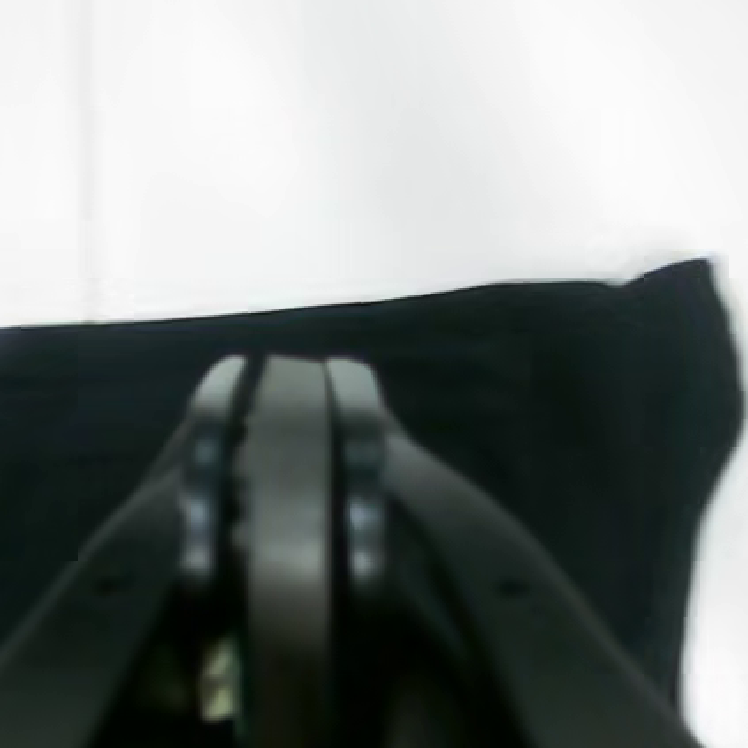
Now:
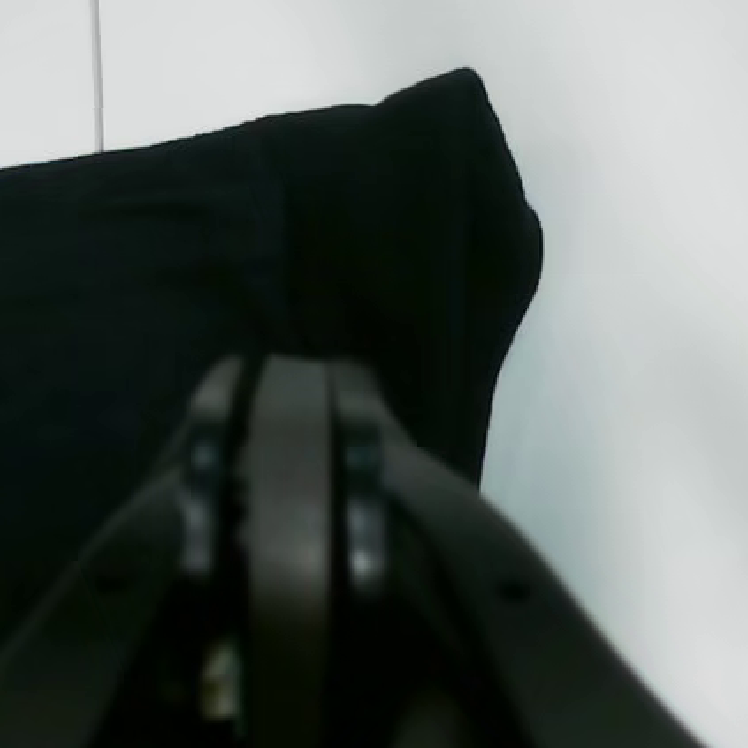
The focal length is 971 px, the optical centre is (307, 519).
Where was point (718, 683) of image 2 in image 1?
out of view
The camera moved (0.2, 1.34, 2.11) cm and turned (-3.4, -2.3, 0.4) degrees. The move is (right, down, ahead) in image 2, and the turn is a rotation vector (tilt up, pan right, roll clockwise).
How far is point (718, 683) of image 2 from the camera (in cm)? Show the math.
Same point in image 1: out of view, so can't triangulate
Depth by eye ≈ 23.1 cm
